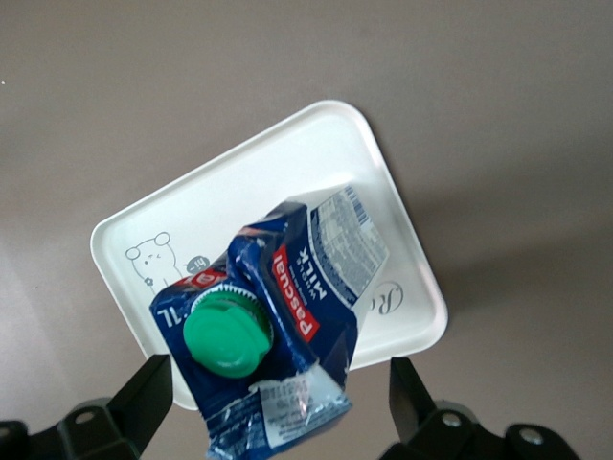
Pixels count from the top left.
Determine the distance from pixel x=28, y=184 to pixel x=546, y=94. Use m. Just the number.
0.491
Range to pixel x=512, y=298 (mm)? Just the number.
292
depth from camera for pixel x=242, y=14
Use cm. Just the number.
29.6
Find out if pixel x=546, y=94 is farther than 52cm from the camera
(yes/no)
No.
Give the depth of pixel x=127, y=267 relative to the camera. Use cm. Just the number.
38.3
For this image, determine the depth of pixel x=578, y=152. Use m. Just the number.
0.258
